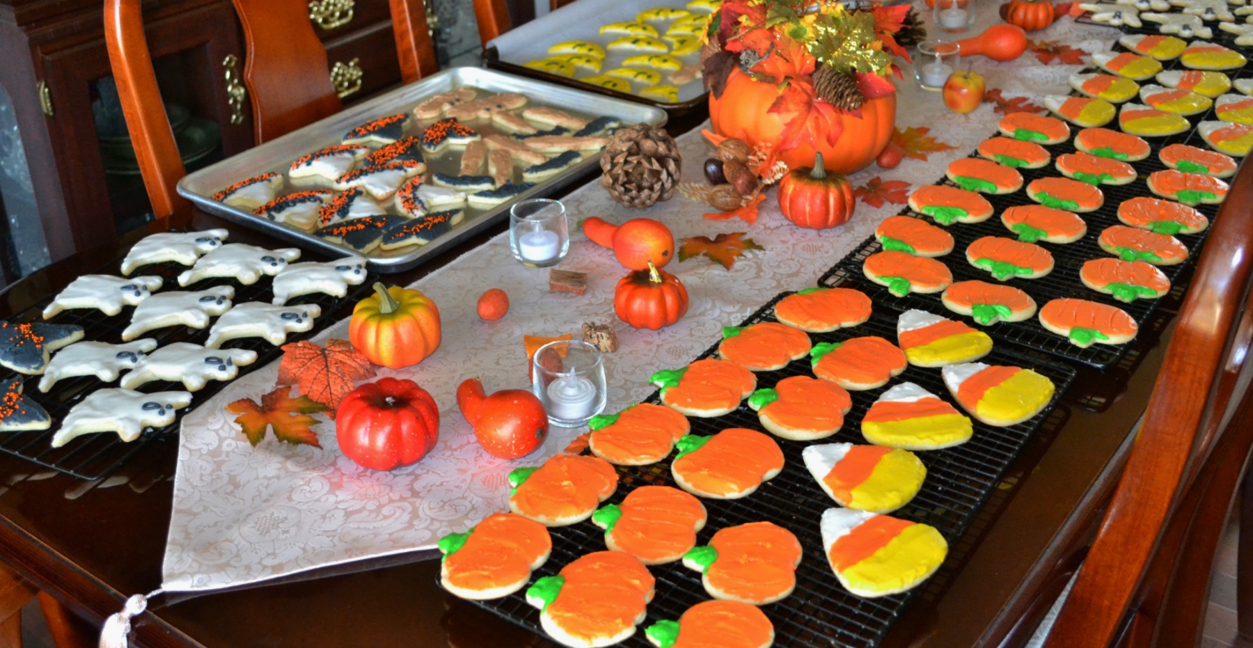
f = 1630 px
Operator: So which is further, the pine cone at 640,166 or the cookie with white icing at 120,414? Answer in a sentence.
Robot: Comparing the pine cone at 640,166 with the cookie with white icing at 120,414, the object at greater depth is the pine cone.
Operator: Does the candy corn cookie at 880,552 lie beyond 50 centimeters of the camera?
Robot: yes
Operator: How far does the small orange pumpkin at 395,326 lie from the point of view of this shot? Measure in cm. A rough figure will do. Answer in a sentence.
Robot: The distance from the camera to the small orange pumpkin at 395,326 is 122 centimeters.
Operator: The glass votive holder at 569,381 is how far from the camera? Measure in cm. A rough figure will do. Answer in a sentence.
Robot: Along the camera's viewing axis, the glass votive holder at 569,381 is 116 centimeters out.
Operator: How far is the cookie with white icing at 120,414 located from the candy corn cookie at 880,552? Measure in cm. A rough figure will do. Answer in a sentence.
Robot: The distance from the cookie with white icing at 120,414 to the candy corn cookie at 880,552 is 54 centimeters.
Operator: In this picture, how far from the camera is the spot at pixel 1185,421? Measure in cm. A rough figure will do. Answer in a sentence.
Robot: The z-distance from the camera to the spot at pixel 1185,421 is 98 centimeters.
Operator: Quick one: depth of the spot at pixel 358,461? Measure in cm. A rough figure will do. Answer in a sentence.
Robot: The spot at pixel 358,461 has a depth from the camera of 113 centimeters.
